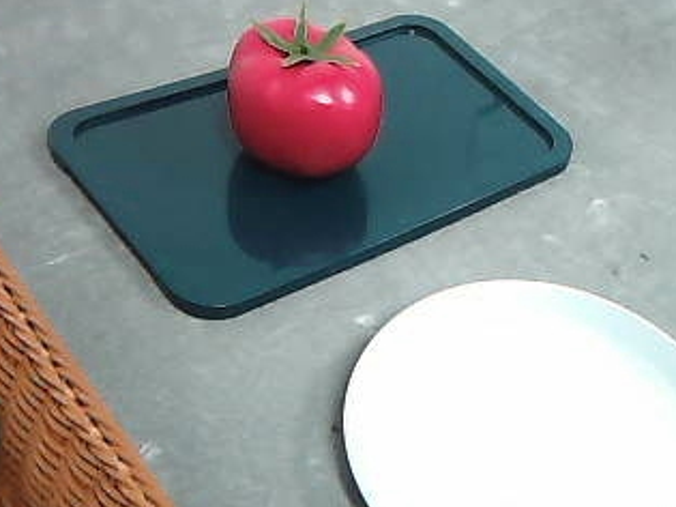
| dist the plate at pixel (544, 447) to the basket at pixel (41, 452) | 21.5 centimetres |
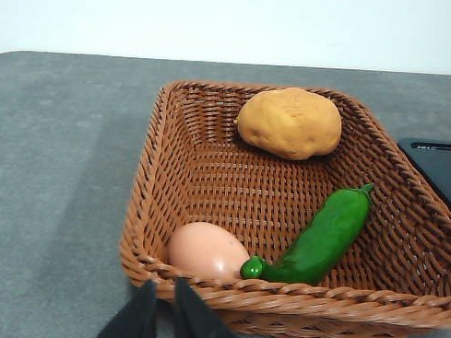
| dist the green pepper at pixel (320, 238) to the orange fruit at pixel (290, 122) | 13.6 centimetres |
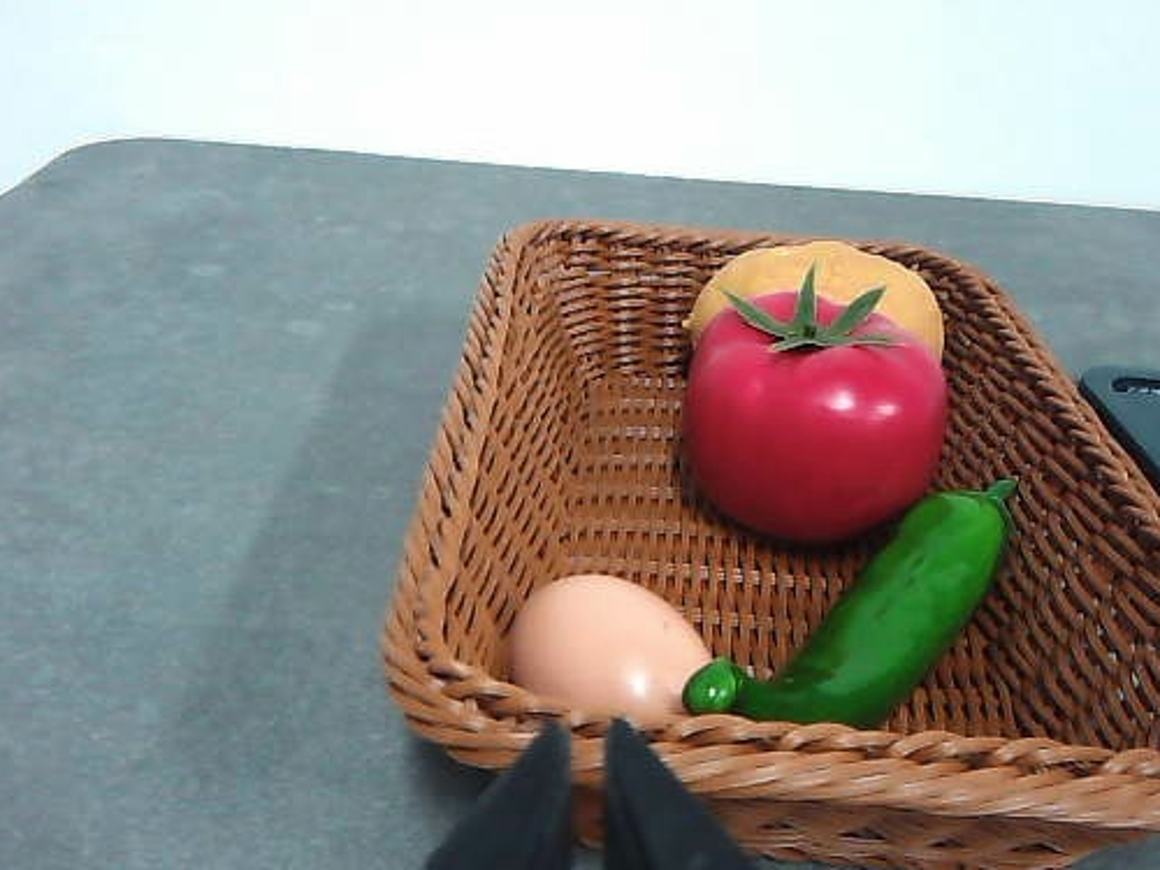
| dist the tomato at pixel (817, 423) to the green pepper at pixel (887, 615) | 6.0 centimetres |
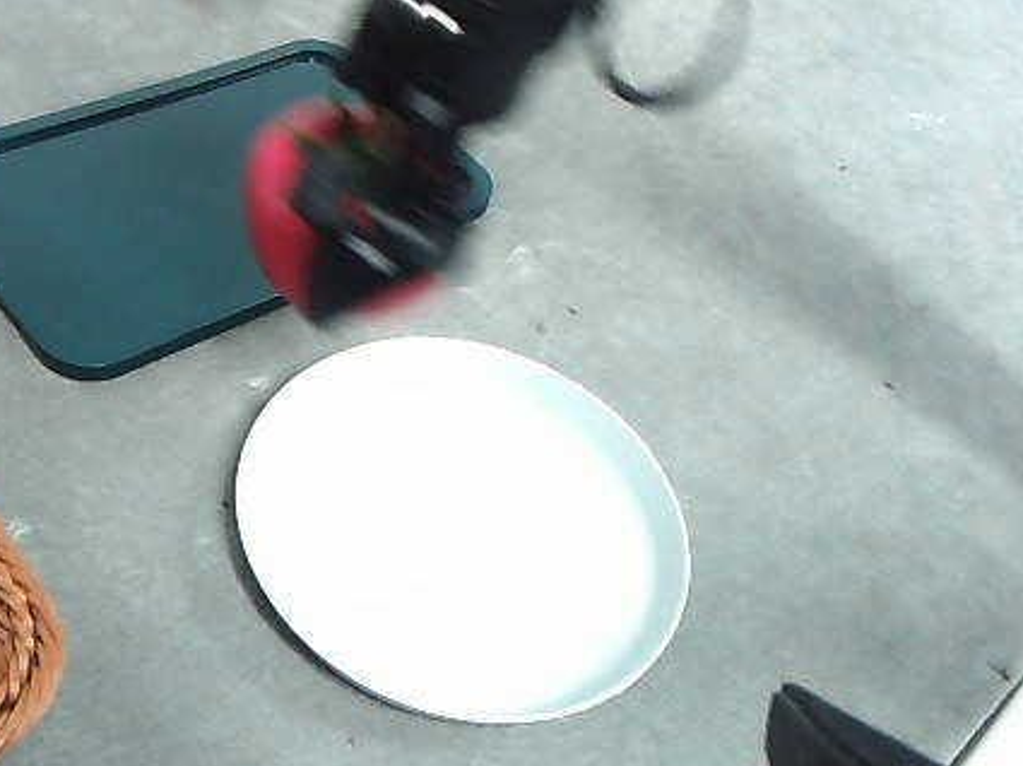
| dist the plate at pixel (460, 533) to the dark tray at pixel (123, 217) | 23.1 centimetres |
